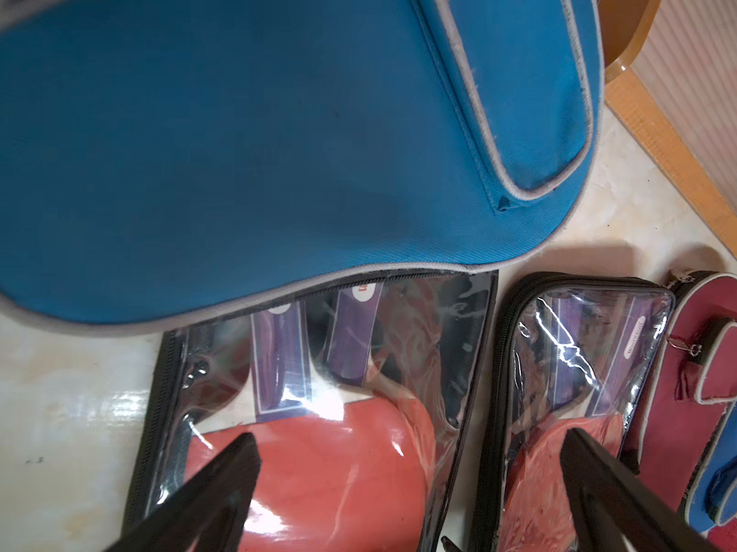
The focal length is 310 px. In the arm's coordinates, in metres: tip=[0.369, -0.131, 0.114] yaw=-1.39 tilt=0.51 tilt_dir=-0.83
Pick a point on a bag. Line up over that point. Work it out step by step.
Bag: at (342, 372)
Where the gripper would land: (344, 344)
Error right in the image ≈ -0.003 m
Error up in the image ≈ -0.014 m
Image right, in the arm's axes = (cos(yaw), sin(yaw)) = (cos(-1.39), sin(-1.39)) = (0.180, -0.984)
Image up, in the arm's axes = (-sin(yaw), cos(yaw)) = (0.984, 0.180)
Move = error right × image right + error up × image up = -0.003 × (0.180, -0.984) + (-0.014) × (0.984, 0.180) = (-0.014, 0.000) m
Goal = tip + move = (0.369, -0.131) + (-0.014, 0.000) = (0.355, -0.131) m
Distance to move = √((-0.014)² + 0.000²) = 0.014 m
Already lined up (within 0.02 m)? 0.014 < 0.02, so yes
